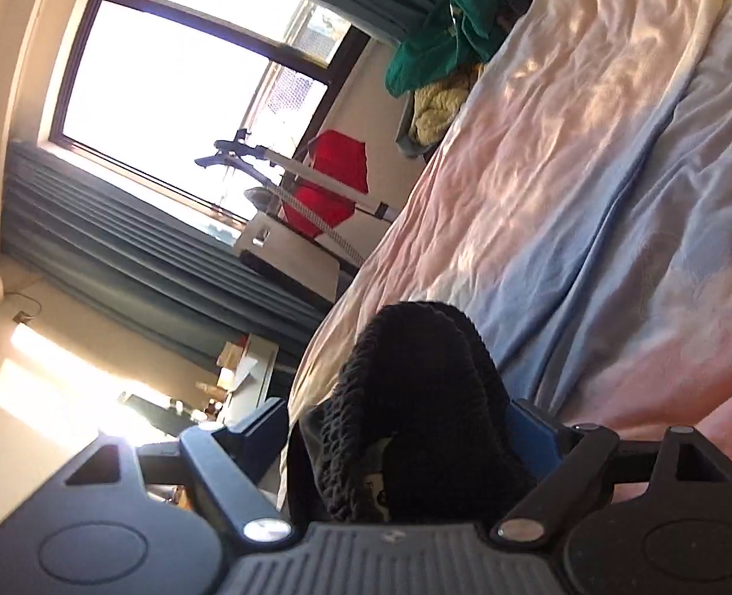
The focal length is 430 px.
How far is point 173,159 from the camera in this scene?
201.5 cm

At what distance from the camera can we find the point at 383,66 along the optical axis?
1625 millimetres

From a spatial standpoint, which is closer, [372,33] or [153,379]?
[372,33]

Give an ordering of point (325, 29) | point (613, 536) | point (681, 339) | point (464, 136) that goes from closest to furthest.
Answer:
1. point (613, 536)
2. point (681, 339)
3. point (464, 136)
4. point (325, 29)

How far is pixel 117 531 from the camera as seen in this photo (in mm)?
51

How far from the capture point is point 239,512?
6.2cm

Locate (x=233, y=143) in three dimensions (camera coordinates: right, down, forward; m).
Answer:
(-0.373, -0.426, 1.116)

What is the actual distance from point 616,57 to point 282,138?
1828mm

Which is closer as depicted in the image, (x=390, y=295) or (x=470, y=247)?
(x=470, y=247)

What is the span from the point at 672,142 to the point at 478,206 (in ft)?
0.946

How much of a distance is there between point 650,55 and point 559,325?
26.3 centimetres

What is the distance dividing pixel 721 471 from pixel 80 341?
8.187 ft

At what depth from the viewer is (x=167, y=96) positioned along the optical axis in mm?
1839

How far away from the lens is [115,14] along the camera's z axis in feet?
5.175

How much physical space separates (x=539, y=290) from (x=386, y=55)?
1.622 m

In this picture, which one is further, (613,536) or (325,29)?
(325,29)

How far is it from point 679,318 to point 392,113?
172.7 cm

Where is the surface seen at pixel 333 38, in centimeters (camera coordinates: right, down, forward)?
(-16.3, -114.0, 167.0)

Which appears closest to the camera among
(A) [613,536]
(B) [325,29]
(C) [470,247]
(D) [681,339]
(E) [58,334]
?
(A) [613,536]

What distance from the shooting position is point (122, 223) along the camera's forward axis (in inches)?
75.36

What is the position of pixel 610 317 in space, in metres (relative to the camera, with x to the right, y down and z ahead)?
(0.147, 0.012, 0.231)

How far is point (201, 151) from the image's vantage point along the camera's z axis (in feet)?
6.562

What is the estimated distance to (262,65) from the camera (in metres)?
1.765
